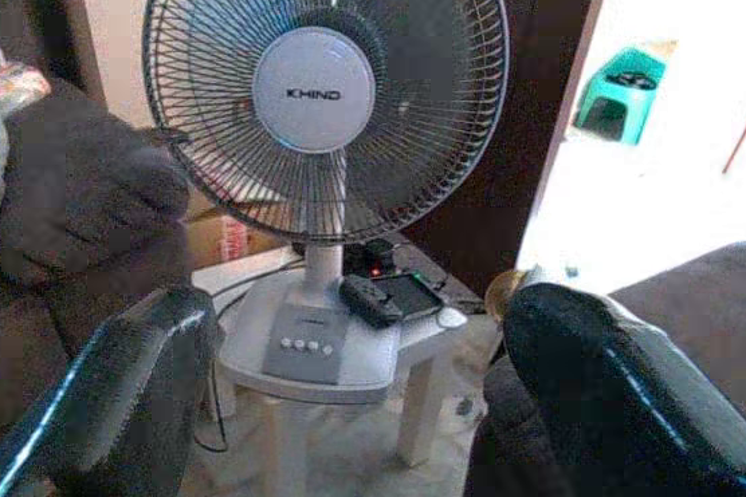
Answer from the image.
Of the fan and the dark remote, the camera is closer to the fan.
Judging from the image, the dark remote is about 9 centimetres long.
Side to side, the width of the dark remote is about 5 centimetres.
